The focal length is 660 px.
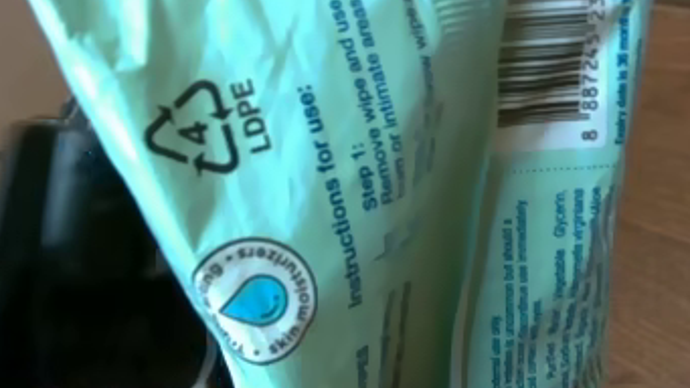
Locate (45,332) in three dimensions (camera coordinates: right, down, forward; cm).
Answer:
(-13.0, 6.0, 28.2)

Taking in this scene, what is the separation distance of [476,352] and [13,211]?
0.24m

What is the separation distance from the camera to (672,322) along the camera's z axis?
0.39 metres

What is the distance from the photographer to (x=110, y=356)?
30.0cm

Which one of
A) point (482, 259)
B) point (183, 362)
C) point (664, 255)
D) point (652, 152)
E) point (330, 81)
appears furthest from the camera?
point (652, 152)

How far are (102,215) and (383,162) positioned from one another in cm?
23.8

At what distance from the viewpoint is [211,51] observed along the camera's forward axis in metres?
0.07

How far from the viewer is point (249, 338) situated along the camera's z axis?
7.0 centimetres

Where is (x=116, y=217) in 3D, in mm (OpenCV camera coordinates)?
(-101, 10, 289)

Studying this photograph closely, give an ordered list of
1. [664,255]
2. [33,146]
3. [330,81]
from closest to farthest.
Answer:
[330,81] < [33,146] < [664,255]

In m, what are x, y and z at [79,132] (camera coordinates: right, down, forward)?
(-0.115, -0.027, 0.286)

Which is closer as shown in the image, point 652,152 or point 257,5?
point 257,5

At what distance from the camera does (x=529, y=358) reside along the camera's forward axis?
0.10m

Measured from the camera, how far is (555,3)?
0.280 feet

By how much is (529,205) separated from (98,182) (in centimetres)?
23.3

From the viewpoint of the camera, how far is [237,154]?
7.0cm

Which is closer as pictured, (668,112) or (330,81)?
(330,81)

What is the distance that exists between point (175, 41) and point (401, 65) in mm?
25

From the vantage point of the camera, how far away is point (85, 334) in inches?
11.55

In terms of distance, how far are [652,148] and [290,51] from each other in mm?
451

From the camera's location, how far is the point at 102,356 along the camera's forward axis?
298 mm

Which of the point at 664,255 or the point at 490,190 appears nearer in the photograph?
the point at 490,190
